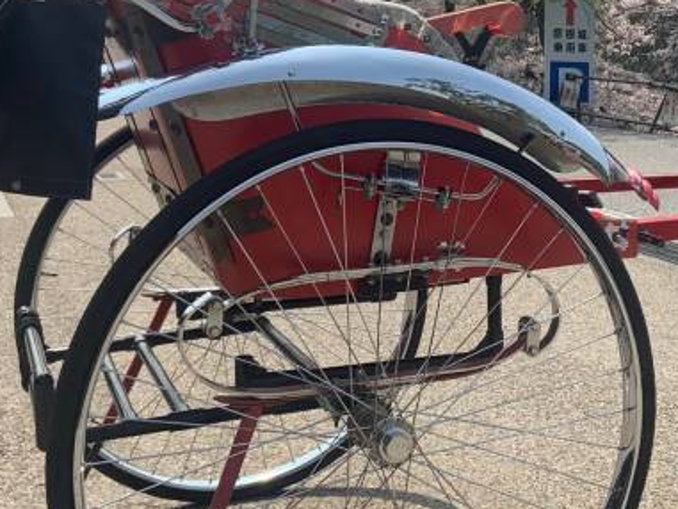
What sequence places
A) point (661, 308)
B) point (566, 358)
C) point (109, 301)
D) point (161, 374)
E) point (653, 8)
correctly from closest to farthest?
1. point (109, 301)
2. point (161, 374)
3. point (566, 358)
4. point (661, 308)
5. point (653, 8)

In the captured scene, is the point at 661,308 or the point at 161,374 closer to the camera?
the point at 161,374

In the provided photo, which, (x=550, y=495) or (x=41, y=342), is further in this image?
(x=550, y=495)

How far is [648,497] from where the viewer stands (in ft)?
9.58

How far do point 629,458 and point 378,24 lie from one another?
1005 millimetres

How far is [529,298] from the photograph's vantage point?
523cm

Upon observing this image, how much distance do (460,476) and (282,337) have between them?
3.82 feet

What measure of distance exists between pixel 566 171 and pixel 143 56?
0.88 metres

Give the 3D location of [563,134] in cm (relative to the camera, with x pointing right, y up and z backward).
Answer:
(40, 22, -191)

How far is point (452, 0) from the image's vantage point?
19.8 m

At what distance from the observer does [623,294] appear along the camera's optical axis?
6.20 ft

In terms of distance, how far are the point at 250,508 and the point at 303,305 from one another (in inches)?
34.1

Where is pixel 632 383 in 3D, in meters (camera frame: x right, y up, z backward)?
(0.53, -0.23, -1.94)

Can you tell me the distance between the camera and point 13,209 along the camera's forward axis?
26.3 ft

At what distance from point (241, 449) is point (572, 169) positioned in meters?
0.79

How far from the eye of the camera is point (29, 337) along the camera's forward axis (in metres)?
2.41

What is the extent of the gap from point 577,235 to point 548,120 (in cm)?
22

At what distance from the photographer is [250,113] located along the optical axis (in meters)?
1.93

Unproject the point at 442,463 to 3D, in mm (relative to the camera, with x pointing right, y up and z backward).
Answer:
(307, -609, -3216)

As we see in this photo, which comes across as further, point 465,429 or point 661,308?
point 661,308

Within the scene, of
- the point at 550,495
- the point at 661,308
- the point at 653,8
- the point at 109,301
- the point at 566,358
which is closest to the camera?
the point at 109,301

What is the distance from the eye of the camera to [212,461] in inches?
124

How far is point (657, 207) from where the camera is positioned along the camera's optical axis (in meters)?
2.23
